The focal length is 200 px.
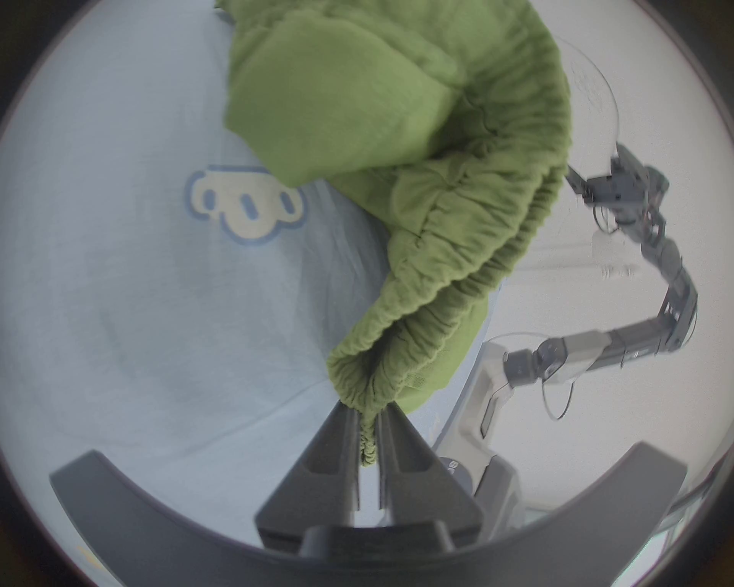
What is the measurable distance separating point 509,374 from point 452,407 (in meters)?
0.183

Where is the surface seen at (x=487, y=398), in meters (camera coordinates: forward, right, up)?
(0.330, 0.243, -0.209)

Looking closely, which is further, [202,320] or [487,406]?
[487,406]

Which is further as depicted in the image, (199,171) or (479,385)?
(479,385)

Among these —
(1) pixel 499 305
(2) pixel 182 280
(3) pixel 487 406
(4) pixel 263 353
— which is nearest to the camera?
(2) pixel 182 280

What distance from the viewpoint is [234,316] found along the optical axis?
68 mm

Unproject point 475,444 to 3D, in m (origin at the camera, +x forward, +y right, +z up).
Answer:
(0.221, 0.160, -0.219)

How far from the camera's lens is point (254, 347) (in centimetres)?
7.4

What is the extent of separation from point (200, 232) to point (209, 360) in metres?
0.047

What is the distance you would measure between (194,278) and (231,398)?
0.156ft

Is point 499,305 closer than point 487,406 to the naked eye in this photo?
No

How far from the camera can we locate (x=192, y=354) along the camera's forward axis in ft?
0.176

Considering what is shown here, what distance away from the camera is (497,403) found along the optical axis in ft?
1.134

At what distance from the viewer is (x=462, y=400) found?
1.005 ft

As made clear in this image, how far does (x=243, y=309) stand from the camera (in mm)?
71

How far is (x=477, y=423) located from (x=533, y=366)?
0.638ft

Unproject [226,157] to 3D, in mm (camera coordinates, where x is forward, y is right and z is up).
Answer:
(63, -59, 57)

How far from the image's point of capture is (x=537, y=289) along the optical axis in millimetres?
632

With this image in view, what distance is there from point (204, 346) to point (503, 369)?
1.643 feet

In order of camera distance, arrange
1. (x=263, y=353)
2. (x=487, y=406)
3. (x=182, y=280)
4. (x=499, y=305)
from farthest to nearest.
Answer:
(x=499, y=305) → (x=487, y=406) → (x=263, y=353) → (x=182, y=280)

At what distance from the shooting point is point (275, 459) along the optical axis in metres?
0.071

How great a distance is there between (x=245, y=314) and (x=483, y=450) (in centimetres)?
33.3

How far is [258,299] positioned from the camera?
7.6cm
